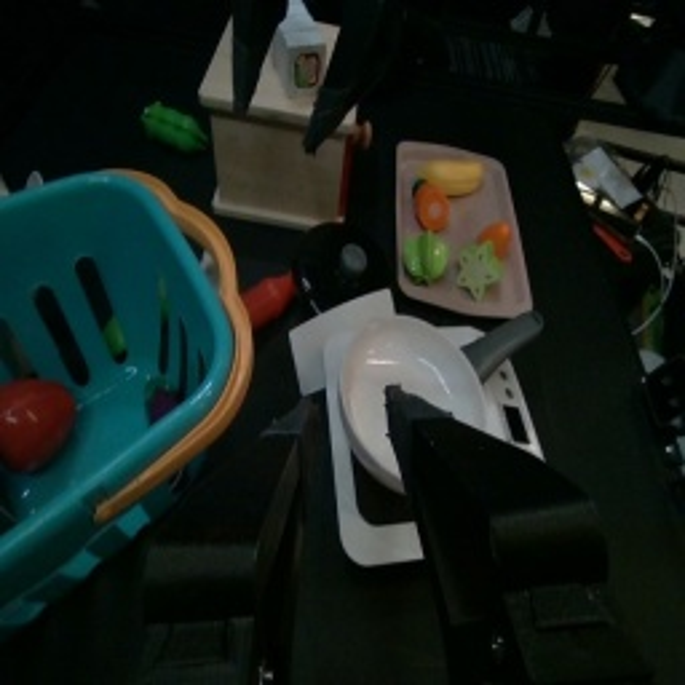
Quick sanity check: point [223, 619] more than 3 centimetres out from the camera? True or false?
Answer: True.
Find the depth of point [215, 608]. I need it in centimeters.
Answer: Roughly 6.9 centimetres from the viewpoint.
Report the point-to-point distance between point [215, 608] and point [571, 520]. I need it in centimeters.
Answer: About 6.2 centimetres.
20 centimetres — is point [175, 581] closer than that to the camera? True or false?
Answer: True.
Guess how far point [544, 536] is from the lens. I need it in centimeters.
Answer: About 7.2 centimetres from the camera.
